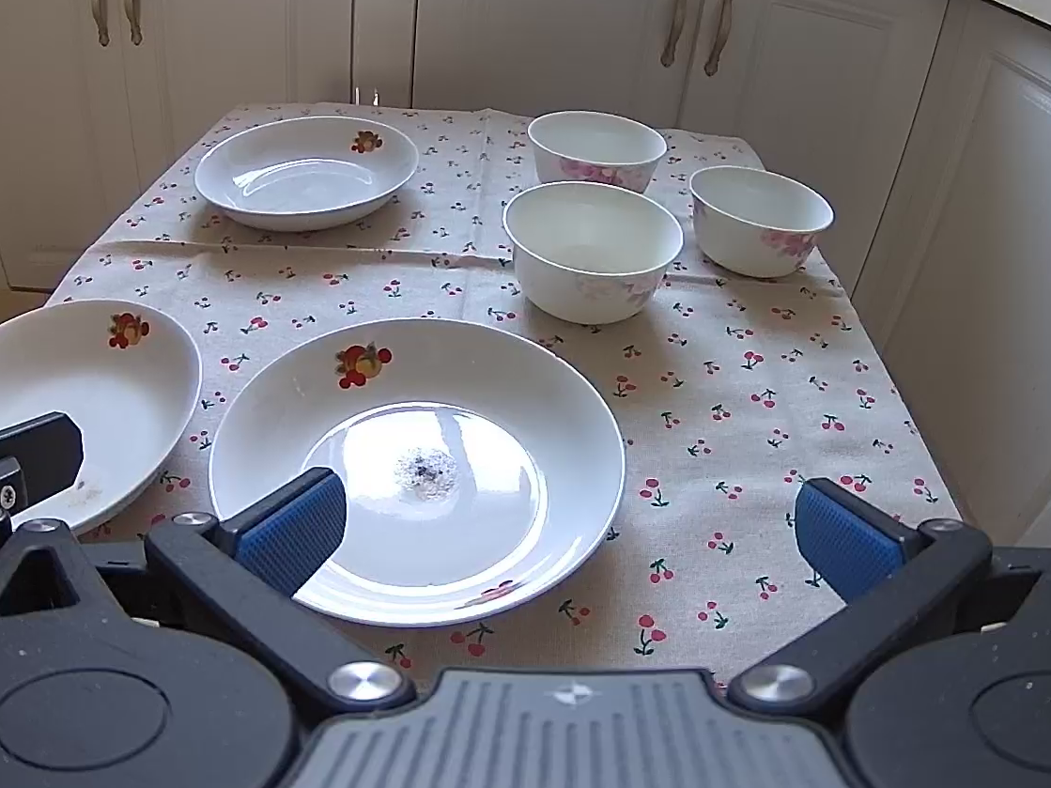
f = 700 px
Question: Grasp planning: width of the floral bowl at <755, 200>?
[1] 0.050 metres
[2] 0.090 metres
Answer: [2] 0.090 metres

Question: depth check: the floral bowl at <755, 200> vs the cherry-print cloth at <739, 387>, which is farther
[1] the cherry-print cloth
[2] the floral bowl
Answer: [2] the floral bowl

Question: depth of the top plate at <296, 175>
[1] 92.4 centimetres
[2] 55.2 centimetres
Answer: [2] 55.2 centimetres

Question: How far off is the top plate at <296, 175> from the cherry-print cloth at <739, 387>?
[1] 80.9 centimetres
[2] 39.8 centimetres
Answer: [2] 39.8 centimetres

